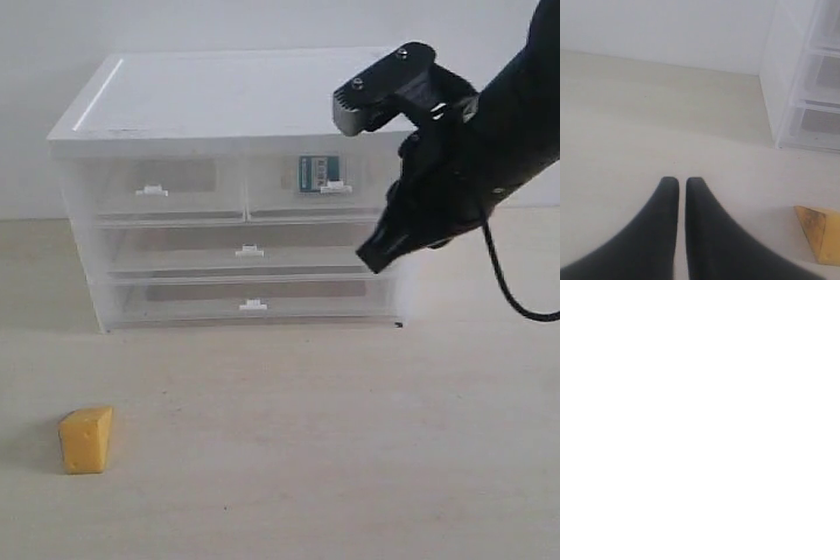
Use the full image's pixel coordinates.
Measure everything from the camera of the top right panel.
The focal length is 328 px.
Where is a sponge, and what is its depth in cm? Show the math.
Position in the image: (829, 234)
Endpoints: (822, 263), (828, 210)
Size in the image = √((828 - 822)² + (263 - 210)²) = 53 px
Real size ≈ 5.3 cm
Depth = focal length × real size / size in the image = 328 × 5.3 / 53 = 32.8 cm
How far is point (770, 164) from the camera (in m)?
0.443
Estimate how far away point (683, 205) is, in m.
0.102
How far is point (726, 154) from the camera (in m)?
0.453
